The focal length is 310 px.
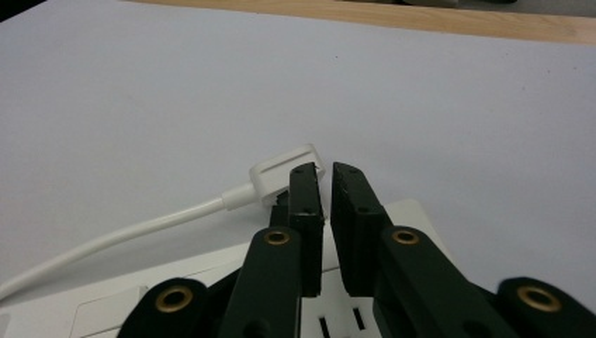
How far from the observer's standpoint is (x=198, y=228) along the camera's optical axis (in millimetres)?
171

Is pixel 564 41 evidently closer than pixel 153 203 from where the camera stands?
No

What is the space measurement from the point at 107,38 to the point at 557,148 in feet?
1.469

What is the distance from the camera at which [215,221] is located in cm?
17.3

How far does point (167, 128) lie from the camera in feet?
0.768

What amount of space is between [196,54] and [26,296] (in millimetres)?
239

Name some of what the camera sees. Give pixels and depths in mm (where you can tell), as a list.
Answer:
- plug [281, 169]: 147 mm
- strip [211, 280]

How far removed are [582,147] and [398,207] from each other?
0.126 m

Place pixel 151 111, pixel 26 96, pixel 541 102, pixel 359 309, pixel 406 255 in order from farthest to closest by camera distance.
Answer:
pixel 26 96 > pixel 151 111 > pixel 541 102 > pixel 359 309 > pixel 406 255

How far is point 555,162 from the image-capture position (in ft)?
0.550

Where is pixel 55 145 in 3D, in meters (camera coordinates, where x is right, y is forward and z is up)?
(-0.191, 0.240, 0.018)

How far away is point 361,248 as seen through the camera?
7.6 centimetres

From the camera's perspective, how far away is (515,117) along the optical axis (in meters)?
0.194

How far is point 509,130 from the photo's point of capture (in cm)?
18.8

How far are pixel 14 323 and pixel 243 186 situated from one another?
0.354 ft

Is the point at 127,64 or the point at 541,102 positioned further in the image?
the point at 127,64

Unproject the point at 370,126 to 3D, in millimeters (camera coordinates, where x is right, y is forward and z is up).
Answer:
(49, 206, 29)

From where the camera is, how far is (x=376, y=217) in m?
0.075
